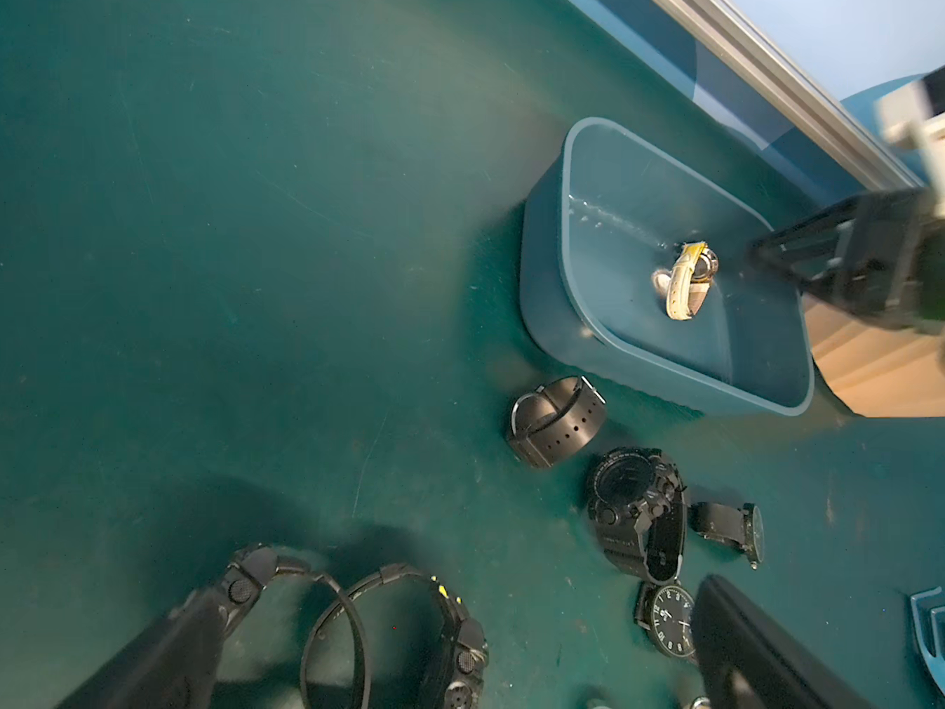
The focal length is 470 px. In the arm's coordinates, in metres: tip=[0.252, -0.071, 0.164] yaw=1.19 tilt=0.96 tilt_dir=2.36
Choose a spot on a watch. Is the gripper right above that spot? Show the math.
Watch: pixel (687, 281)
Where the gripper would land: (298, 537)
Offset right in the picture ≈ 0.272 m
Offset up in the picture ≈ 0.167 m
Picture right, in the arm's axes = (cos(yaw), sin(yaw)) = (cos(1.19), sin(1.19)) = (0.372, 0.928)
Picture up, in the arm's axes = (-sin(yaw), cos(yaw)) = (-0.928, 0.372)
Move = offset right × picture right + offset up × picture up = 0.272 × (0.372, 0.928) + 0.167 × (-0.928, 0.372) = (-0.054, 0.315) m
Target = tip + move = (0.252, -0.071) + (-0.054, 0.315) = (0.198, 0.244) m
Distance to move = √((-0.054)² + 0.315²) = 0.320 m
Lined up (within 0.02 m)? 0.320 ≥ 0.02, so no
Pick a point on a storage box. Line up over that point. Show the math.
Storage box: pixel (548, 274)
Where the gripper would land: (298, 537)
Offset right in the picture ≈ 0.117 m
Offset up in the picture ≈ 0.131 m
Picture right, in the arm's axes = (cos(yaw), sin(yaw)) = (cos(1.19), sin(1.19)) = (0.372, 0.928)
Picture up, in the arm's axes = (-sin(yaw), cos(yaw)) = (-0.928, 0.372)
Move = offset right × picture right + offset up × picture up = 0.117 × (0.372, 0.928) + 0.131 × (-0.928, 0.372) = (-0.078, 0.157) m
Target = tip + move = (0.252, -0.071) + (-0.078, 0.157) = (0.174, 0.086) m
Distance to move = √((-0.078)² + 0.157²) = 0.175 m
Lined up already (within 0.02 m)? 0.175 ≥ 0.02, so no
